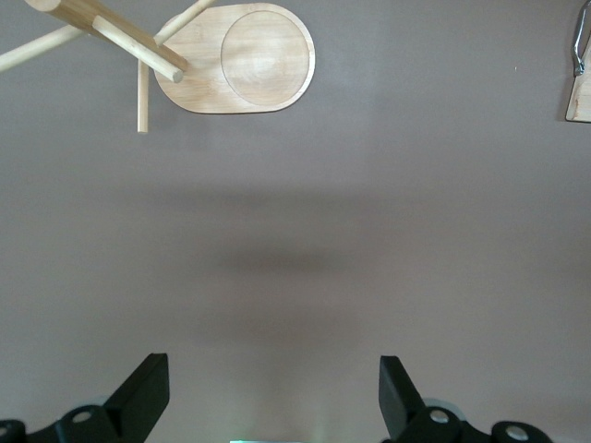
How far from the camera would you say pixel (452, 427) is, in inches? 3.9
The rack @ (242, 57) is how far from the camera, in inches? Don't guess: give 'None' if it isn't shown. 18.9
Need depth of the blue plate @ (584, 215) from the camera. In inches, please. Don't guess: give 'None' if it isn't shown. None
